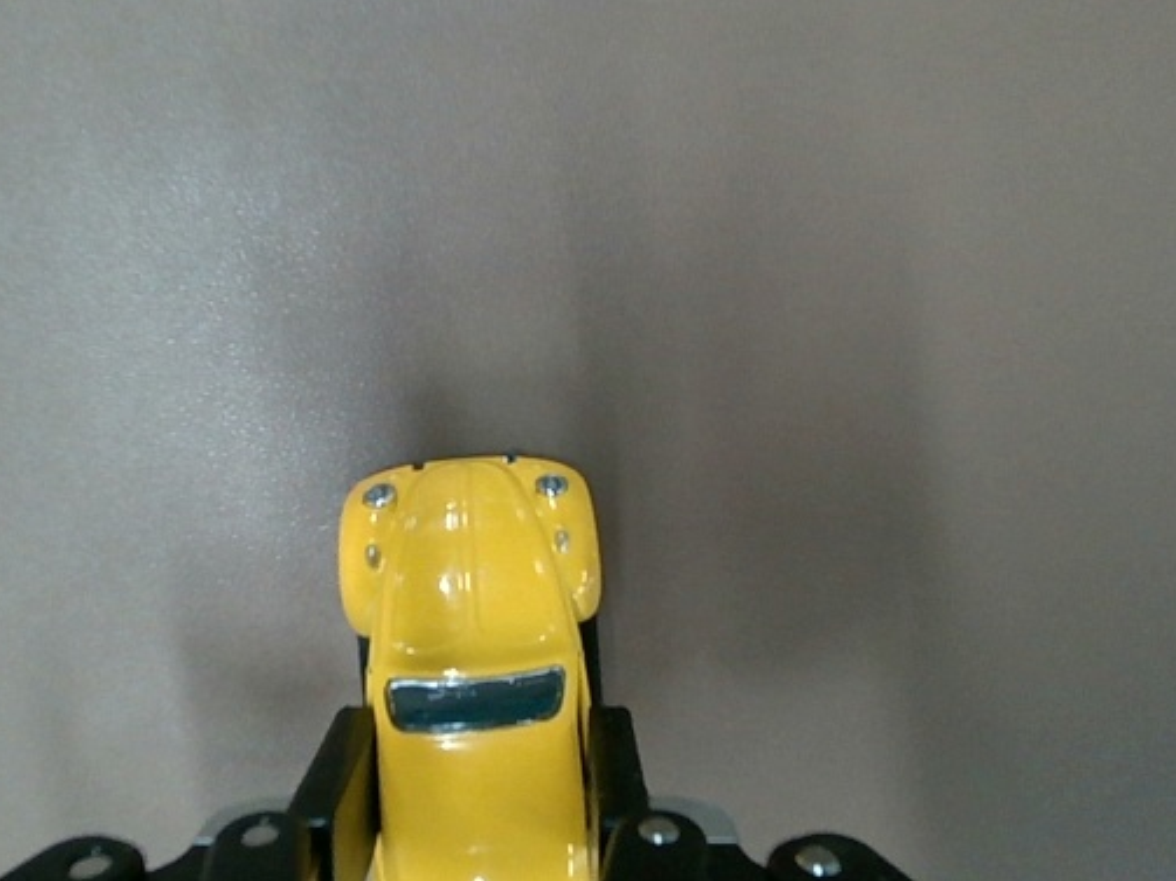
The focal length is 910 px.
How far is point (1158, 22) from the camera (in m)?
0.190
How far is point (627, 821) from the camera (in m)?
0.118
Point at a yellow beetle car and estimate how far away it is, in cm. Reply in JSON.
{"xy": [471, 580], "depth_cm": 15.0}
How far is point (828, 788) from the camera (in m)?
0.190
